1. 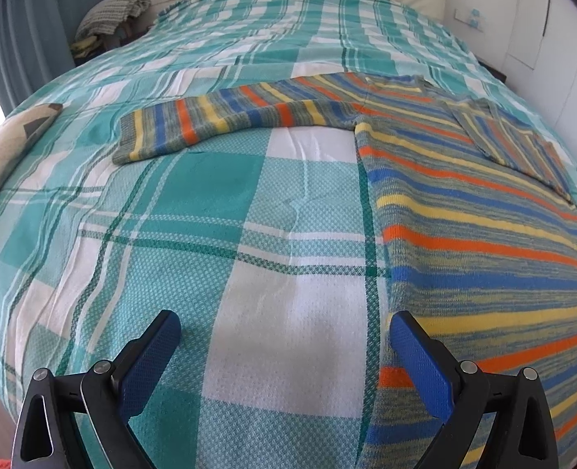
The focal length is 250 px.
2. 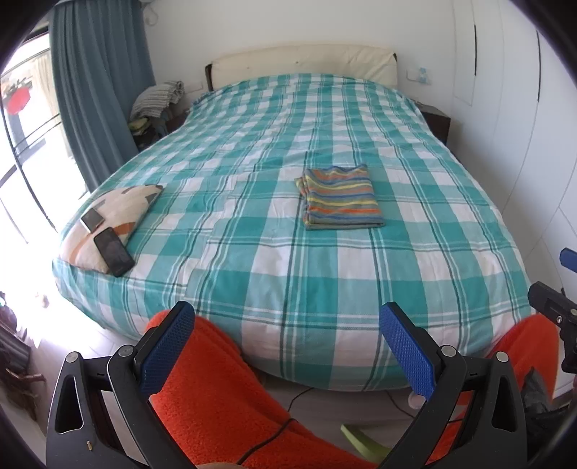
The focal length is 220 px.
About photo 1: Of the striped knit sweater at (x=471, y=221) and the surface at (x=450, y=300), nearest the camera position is the surface at (x=450, y=300).
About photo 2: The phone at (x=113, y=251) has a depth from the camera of 482 millimetres.
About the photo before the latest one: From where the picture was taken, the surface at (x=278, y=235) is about 147 millimetres away.
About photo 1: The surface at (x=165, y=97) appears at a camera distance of 263 millimetres.
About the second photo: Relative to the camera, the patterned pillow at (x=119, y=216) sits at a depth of 562 millimetres.
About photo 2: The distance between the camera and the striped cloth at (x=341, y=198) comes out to 561 millimetres.
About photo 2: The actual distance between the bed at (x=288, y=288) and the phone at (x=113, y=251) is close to 491 millimetres.
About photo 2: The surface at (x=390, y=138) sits 837 millimetres from the camera.
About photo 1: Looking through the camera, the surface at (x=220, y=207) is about 160 millimetres away.
